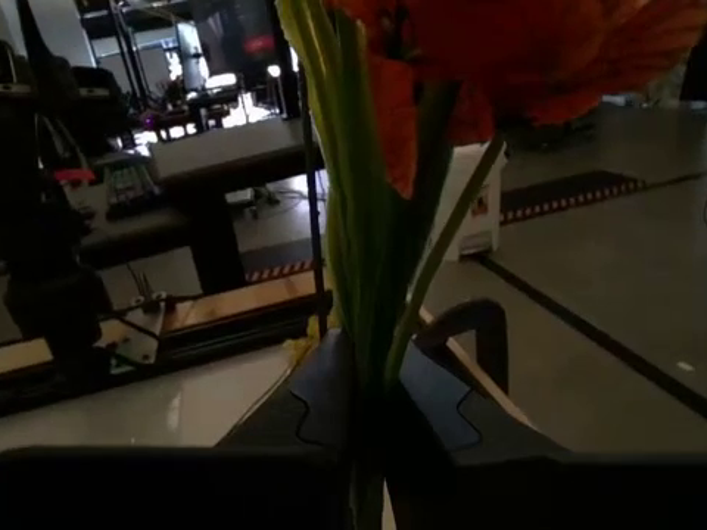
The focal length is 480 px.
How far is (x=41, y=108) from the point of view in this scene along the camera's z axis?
0.36 metres

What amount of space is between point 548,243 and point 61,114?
2.57 meters

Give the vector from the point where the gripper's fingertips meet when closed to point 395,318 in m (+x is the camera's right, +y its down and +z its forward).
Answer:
(0.005, -0.009, -0.021)

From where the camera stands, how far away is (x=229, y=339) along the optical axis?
22.58 inches

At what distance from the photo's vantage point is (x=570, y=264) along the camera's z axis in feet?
7.83

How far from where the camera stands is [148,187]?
97.5cm

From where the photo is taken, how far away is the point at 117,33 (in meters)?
3.92

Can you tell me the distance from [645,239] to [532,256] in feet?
1.89

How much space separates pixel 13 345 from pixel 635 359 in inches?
71.49

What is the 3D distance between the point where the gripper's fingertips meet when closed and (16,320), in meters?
0.48

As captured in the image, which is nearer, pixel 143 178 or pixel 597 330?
pixel 143 178

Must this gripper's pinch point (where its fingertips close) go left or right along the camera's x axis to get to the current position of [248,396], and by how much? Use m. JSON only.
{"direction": "left", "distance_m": 0.111}

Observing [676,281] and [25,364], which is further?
[676,281]

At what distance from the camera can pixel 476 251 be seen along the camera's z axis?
2.55 meters

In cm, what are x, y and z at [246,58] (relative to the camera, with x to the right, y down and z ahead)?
(-22.3, -42.9, 97.8)

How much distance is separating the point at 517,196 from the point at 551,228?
0.56 m

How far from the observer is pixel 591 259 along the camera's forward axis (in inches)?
94.74

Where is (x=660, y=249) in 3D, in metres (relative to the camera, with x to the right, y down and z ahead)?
(1.473, -0.074, 2.403)

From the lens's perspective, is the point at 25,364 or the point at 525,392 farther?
the point at 525,392

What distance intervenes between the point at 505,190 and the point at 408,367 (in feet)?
11.46

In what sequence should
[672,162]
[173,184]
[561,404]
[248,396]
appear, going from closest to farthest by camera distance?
[248,396] → [173,184] → [561,404] → [672,162]

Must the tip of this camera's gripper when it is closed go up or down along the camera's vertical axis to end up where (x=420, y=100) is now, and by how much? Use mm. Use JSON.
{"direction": "up", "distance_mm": 44}

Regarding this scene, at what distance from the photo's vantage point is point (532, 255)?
251.4 cm

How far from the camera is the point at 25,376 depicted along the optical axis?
0.54m

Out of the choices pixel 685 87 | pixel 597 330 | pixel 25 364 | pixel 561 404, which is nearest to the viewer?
pixel 25 364

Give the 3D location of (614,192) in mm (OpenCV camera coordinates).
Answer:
(1629, -456, 3107)

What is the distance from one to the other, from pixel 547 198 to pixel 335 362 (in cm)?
334.6
